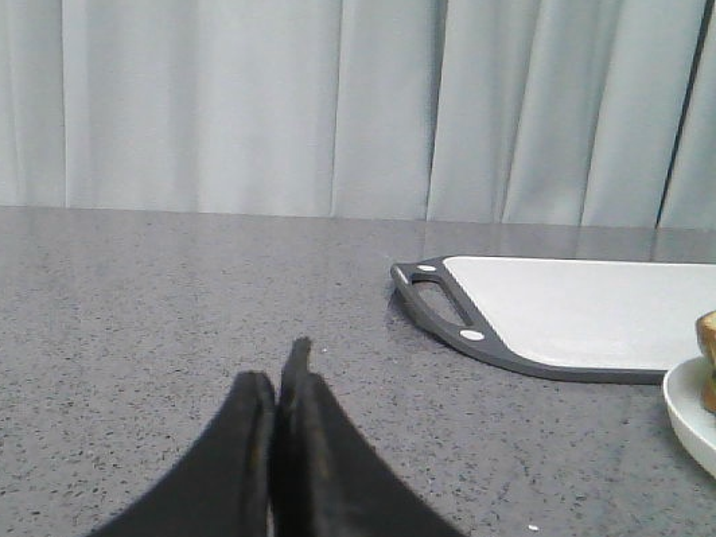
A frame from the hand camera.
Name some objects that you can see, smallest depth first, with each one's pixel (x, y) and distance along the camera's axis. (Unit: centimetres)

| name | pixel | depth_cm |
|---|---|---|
| white plate | [692, 423] | 33.9 |
| white cutting board | [552, 312] | 48.3 |

